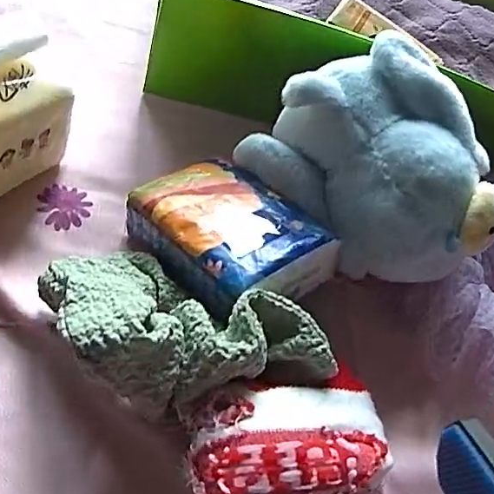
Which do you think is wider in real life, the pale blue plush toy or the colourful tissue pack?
pale blue plush toy
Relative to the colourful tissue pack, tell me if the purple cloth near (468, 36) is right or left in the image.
right
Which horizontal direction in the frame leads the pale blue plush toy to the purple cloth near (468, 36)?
right
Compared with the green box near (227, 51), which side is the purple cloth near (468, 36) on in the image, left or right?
right
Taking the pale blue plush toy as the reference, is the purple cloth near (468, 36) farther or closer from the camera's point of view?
farther
